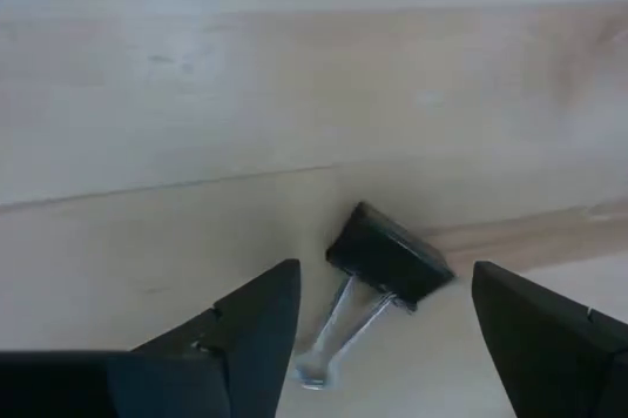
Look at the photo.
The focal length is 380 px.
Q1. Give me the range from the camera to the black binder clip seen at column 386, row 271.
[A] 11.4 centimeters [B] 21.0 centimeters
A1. [A] 11.4 centimeters

